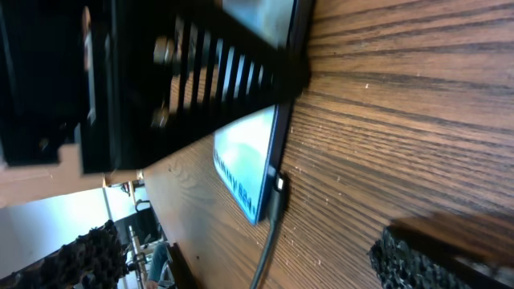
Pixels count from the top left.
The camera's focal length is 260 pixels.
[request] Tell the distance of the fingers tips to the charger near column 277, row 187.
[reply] 5.7cm
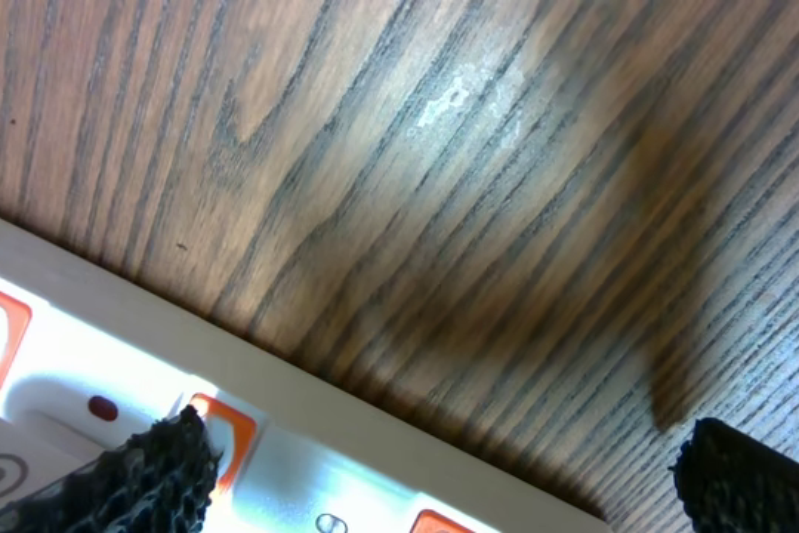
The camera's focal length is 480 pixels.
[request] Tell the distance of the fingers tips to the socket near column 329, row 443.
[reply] 2.7cm
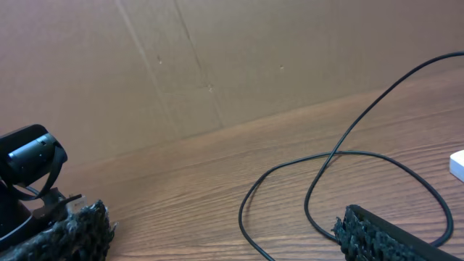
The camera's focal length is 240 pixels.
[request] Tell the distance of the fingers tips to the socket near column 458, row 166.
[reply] 32.9cm
